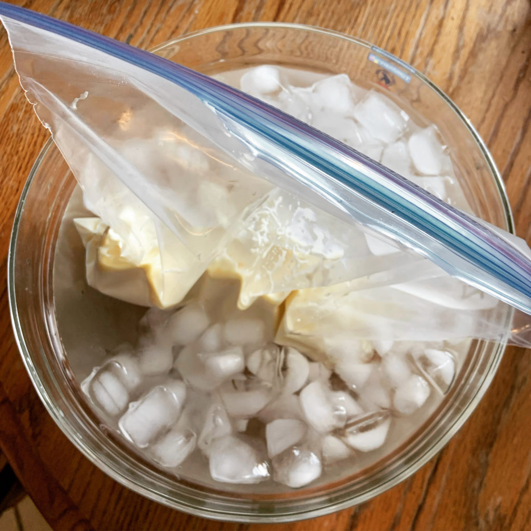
**Question:** Would you say the surface at (170, 88) is behind the glass bowl, depth-wise, from the camera's view?
1: Yes
2: No
**Answer:** 2: No

**Question:** Find out if the bowl rim is farther than 20 centimeters from the camera
1: Yes
2: No
**Answer:** 1: Yes

**Question:** Now determine: the surface at (155, 142) or the ice cube near (153, 413), which is farther from the camera?
1: the ice cube near (153, 413)
2: the surface at (155, 142)
**Answer:** 1: the ice cube near (153, 413)

**Question:** Compute the depth of the surface at (278, 288) in camera coordinates.
1: 33.6 centimeters
2: 60.3 centimeters
3: 10.5 centimeters
4: 18.8 centimeters
**Answer:** 1: 33.6 centimeters

**Question:** I'd like the distance from the camera to the surface at (355, 441).
1: 35.0 centimeters
2: 72.3 centimeters
**Answer:** 1: 35.0 centimeters

